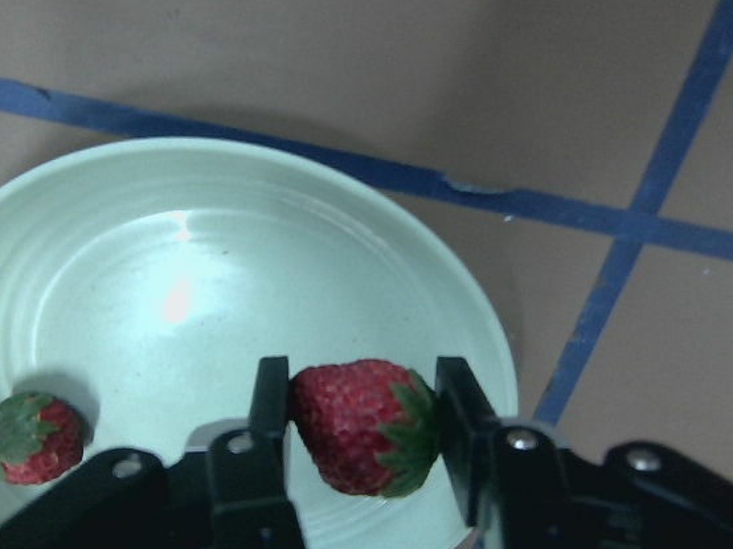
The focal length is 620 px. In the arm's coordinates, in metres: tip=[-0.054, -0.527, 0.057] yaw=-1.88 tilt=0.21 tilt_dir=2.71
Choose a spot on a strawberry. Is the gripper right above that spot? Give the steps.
Strawberry: at (364, 427)
Going straight down, the gripper lands at: (364, 393)
Offset right in the image ≈ -0.001 m
Offset up in the image ≈ 0.010 m, after correcting for the viewing angle (in raw pixels, the point is below the landing spot)
Image right, in the arm's axes = (cos(yaw), sin(yaw)) = (cos(-1.88), sin(-1.88)) = (-0.304, -0.953)
Image up, in the arm's axes = (-sin(yaw), cos(yaw)) = (0.953, -0.304)
Move = offset right × image right + offset up × image up = -0.001 × (-0.304, -0.953) + 0.010 × (0.953, -0.304) = (0.010, -0.002) m
Goal = tip + move = (-0.054, -0.527) + (0.010, -0.002) = (-0.044, -0.529) m
Length of the move = √(0.010² + (-0.002)²) = 0.010 m
Lined up (within 0.02 m)? 0.010 < 0.02, so yes
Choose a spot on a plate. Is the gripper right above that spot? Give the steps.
Plate: at (217, 312)
Going straight down, the gripper lands at: (364, 393)
Offset right in the image ≈ -0.049 m
Offset up in the image ≈ -0.004 m
Image right, in the arm's axes = (cos(yaw), sin(yaw)) = (cos(-1.88), sin(-1.88)) = (-0.304, -0.953)
Image up, in the arm's axes = (-sin(yaw), cos(yaw)) = (0.953, -0.304)
Move = offset right × image right + offset up × image up = -0.049 × (-0.304, -0.953) + (-0.004) × (0.953, -0.304) = (0.011, 0.048) m
Goal = tip + move = (-0.054, -0.527) + (0.011, 0.048) = (-0.043, -0.479) m
Length of the move = √(0.011² + 0.048²) = 0.049 m
Lined up (within 0.02 m)? 0.049 ≥ 0.02, so no
